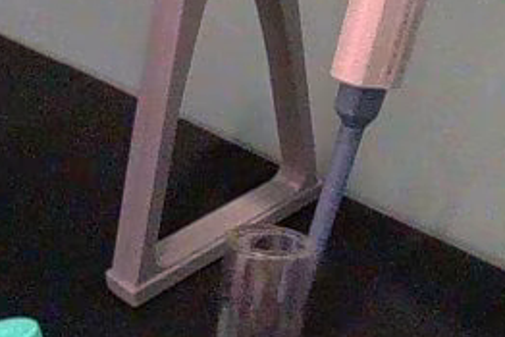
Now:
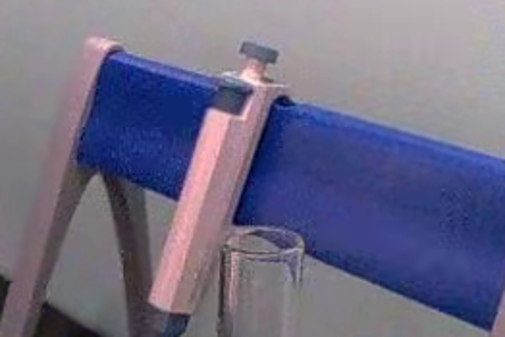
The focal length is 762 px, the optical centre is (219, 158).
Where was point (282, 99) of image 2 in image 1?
out of view
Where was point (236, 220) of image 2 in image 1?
out of view
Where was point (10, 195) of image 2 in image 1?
out of view
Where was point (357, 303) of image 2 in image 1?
out of view
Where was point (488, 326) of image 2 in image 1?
out of view
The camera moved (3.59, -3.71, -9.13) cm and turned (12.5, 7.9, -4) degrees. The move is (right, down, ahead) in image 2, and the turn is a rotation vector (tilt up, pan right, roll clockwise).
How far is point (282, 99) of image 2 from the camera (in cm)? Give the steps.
Same point in image 1: out of view, so can't triangulate
Depth ≈ 38.1 cm
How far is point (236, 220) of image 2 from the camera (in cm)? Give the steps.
Same point in image 1: out of view, so can't triangulate
Depth ≈ 38.1 cm
